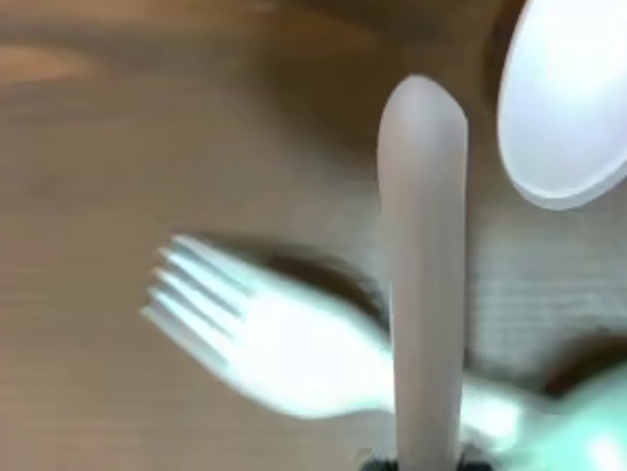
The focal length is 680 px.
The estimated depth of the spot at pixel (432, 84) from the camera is 0.131 metres.
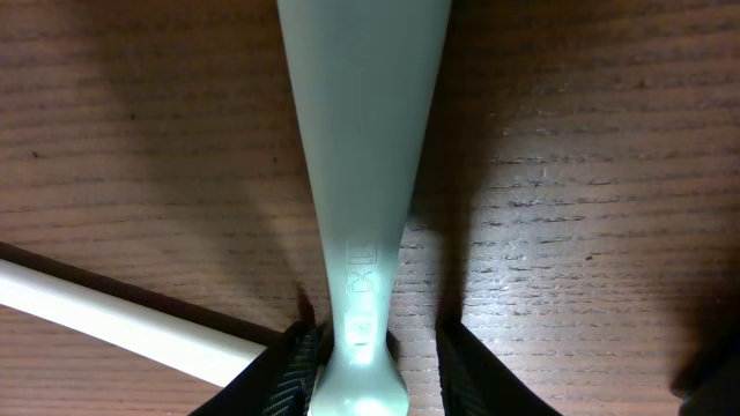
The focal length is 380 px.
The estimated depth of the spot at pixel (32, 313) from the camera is 0.089 metres.
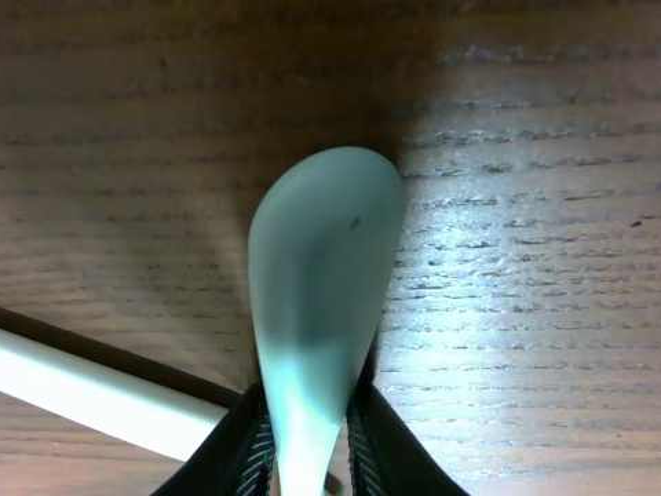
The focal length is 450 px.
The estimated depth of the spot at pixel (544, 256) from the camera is 0.069 metres.
